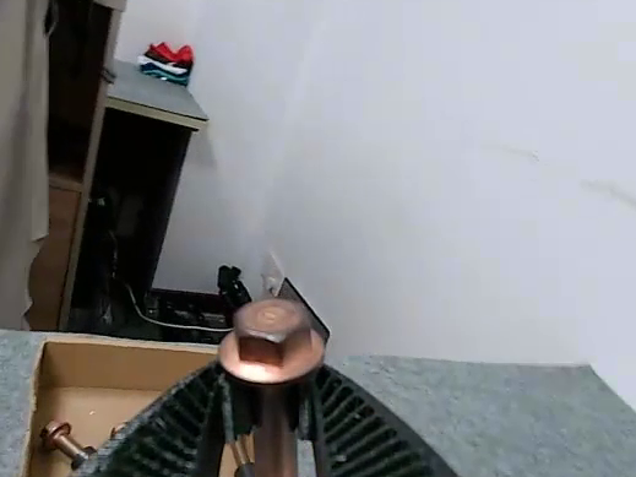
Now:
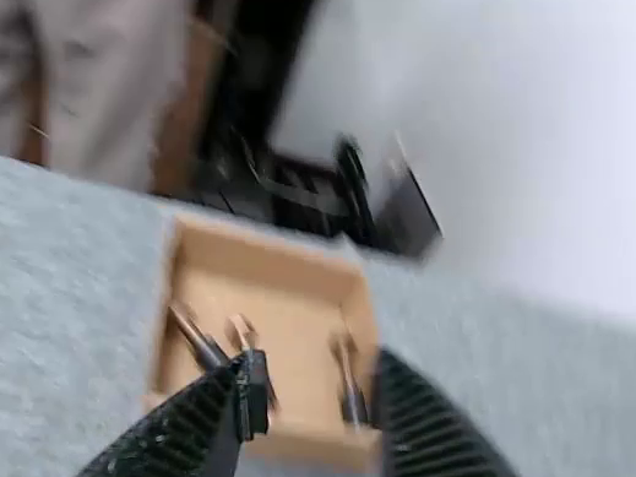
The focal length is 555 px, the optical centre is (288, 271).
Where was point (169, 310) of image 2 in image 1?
[44, 431]
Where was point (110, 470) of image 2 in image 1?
on the gripper
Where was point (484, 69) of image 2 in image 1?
[333, 184]
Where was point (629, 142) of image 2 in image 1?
[461, 220]
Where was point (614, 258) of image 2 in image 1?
[477, 319]
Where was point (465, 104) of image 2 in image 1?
[324, 216]
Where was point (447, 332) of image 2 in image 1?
hidden
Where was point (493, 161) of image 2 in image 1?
[359, 259]
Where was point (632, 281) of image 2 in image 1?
[498, 336]
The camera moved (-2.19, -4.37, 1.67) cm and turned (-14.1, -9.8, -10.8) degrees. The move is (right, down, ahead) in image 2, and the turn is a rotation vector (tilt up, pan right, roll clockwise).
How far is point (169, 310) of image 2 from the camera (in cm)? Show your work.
Match in image 1: (44, 431)
Lens distortion: small
Corrected for the turn = (44, 431) rotated by (14.1, 9.8, 10.8) degrees = (145, 250)
Shift in y = 250 − 310 = -60 px
Pixels from centre = 250 − 271 = -21 px
Depth = (focal length × move down − pixels from centre × move ahead) / shift = (555 × (-4.37) − (-21) × 1.67) / (-60) = (-2425.35 − (-35.07)) / (-60) = -2390.28 / (-60) = 39.8 cm
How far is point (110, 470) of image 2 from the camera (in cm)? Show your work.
Match in image 1: it moves with the camera, so can't triangulate
Depth by eye ≈ 9.1 cm
